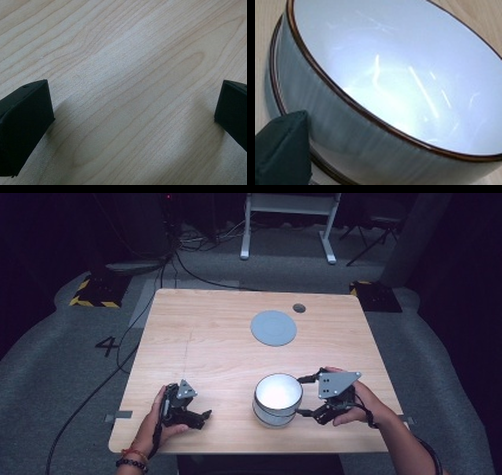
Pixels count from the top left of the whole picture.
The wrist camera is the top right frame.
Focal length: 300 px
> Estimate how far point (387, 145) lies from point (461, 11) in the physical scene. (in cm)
28.5
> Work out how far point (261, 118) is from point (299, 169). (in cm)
14.7
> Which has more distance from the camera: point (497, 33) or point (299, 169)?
point (497, 33)
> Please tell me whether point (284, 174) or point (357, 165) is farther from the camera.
point (357, 165)
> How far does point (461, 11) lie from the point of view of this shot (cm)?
33.8
